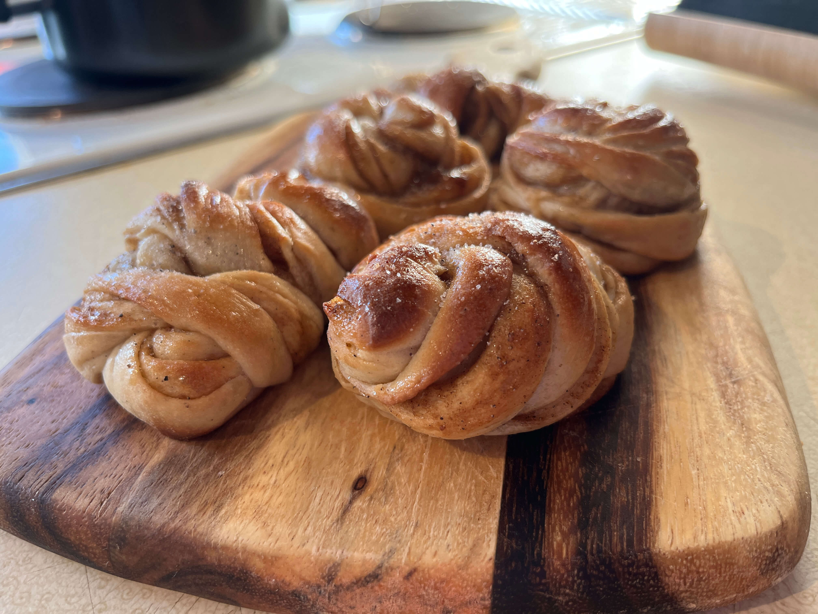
how far away is the knotted cardamom bun at pixel x=478, y=325 from pixel x=46, y=425
=> 139 mm
Camera-to-knotted cardamom bun at pixel x=478, y=325 range?
=> 210 mm
Determine the distance from pixel x=251, y=222 to pixel x=6, y=422.
=> 98 mm
Along the viewing direction, how far away is pixel x=17, y=405?
=> 245 mm
